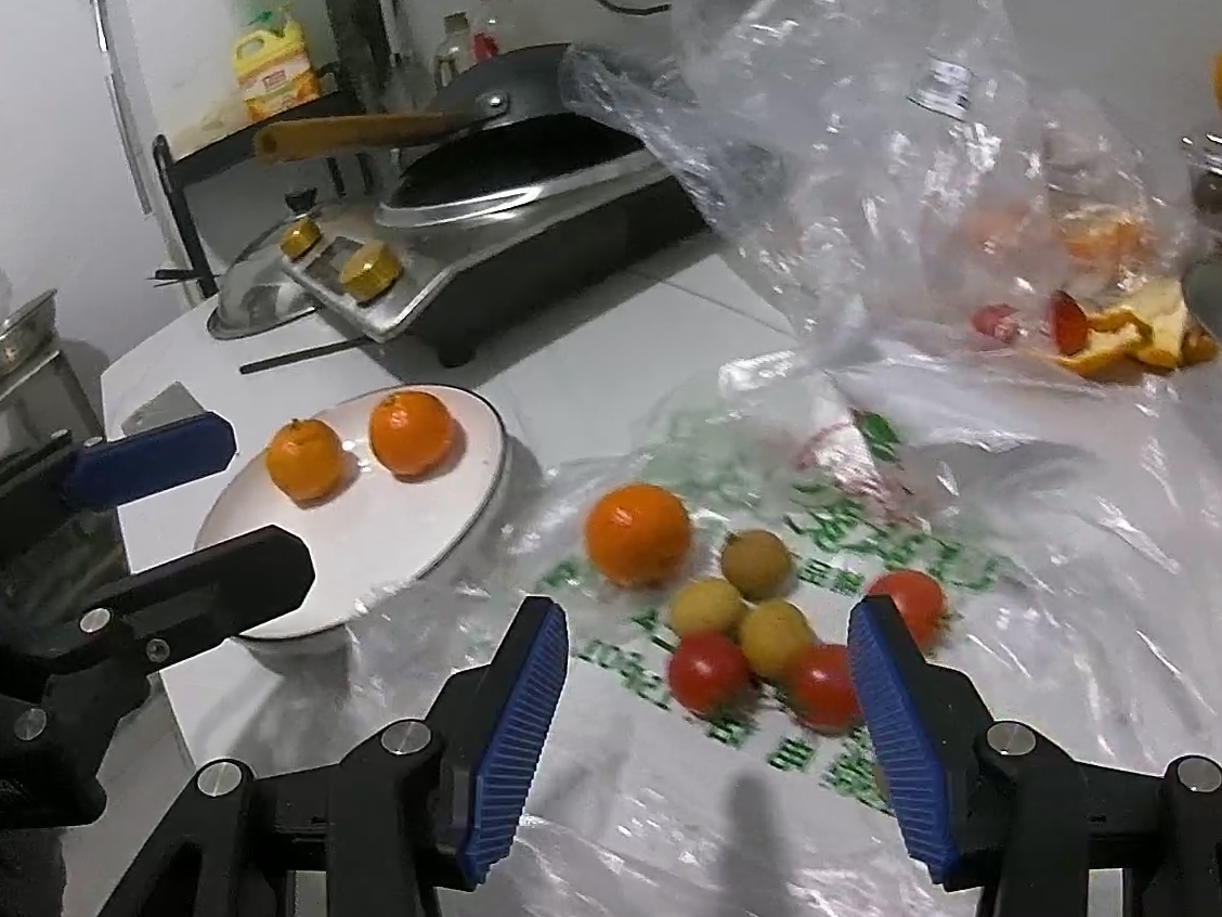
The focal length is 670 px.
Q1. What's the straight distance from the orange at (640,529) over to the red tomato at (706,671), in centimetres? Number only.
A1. 6.0

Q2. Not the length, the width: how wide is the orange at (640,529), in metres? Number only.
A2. 0.039

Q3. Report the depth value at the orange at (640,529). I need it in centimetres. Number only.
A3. 23.7

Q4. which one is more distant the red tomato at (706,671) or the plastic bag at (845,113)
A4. plastic bag

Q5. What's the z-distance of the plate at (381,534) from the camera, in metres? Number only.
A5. 0.288

